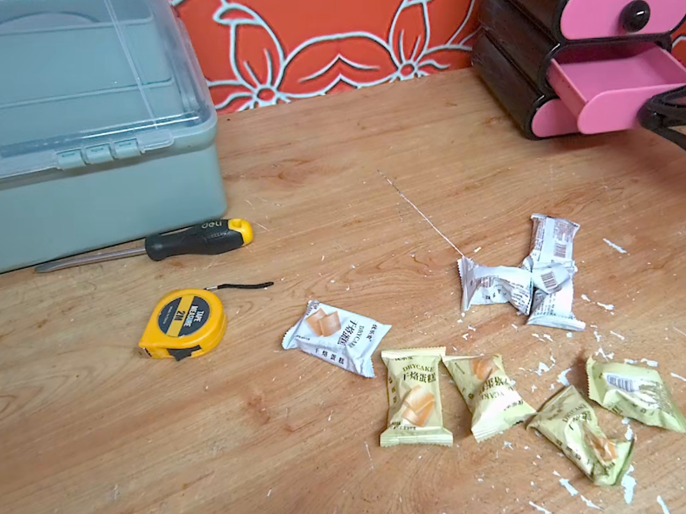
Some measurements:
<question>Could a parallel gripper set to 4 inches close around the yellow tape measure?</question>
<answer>Yes.</answer>
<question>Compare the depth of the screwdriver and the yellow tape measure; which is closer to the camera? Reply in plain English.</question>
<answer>The nearer one is the yellow tape measure.</answer>
